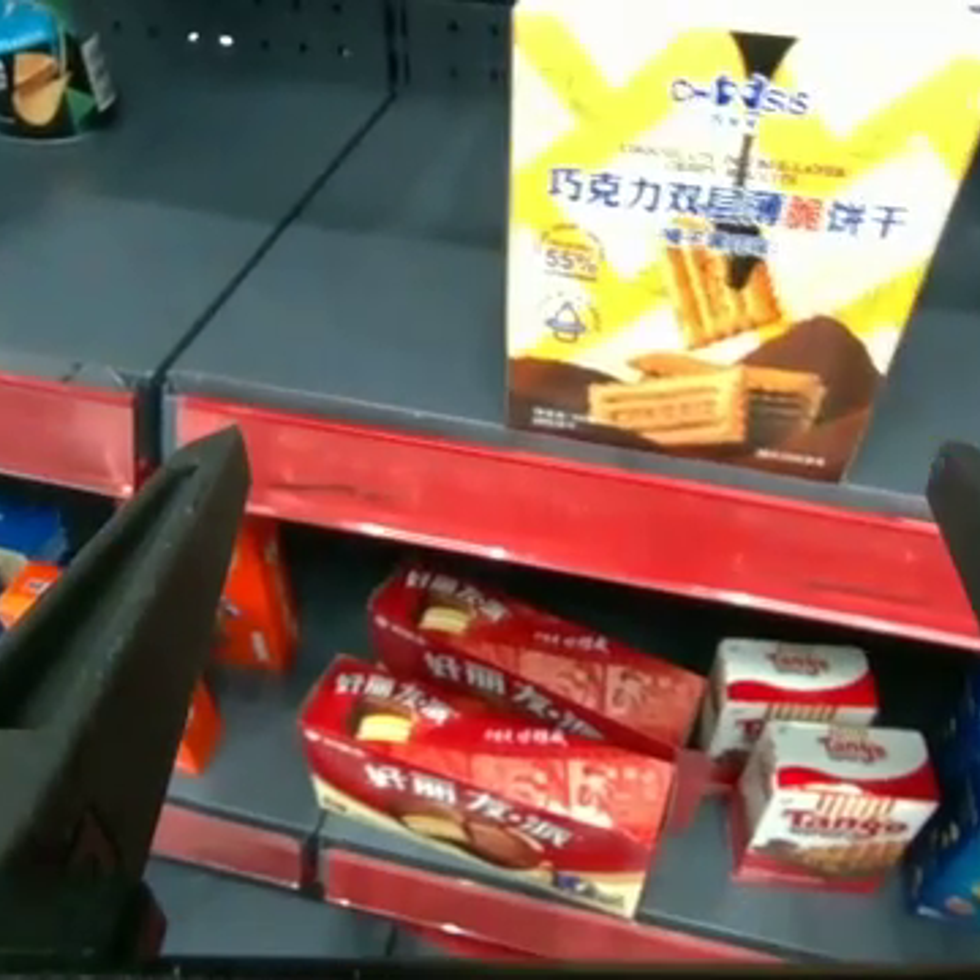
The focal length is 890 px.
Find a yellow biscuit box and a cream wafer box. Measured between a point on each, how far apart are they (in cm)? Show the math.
Yellow biscuit box: pixel (744, 134), depth: about 21.5 cm
Cream wafer box: pixel (837, 790), depth: about 50.4 cm
Offset in the image plane: about 28.6 cm
Depth offset = 50.4 - 21.5 = 28.9 cm
Distance = sqrt(offset in the image plane^2 + depth offset^2) = sqrt(28.6^2 + 28.9^2) = 40.7 cm
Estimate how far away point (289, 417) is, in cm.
31.1
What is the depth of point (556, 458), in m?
0.294
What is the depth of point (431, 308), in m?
0.357
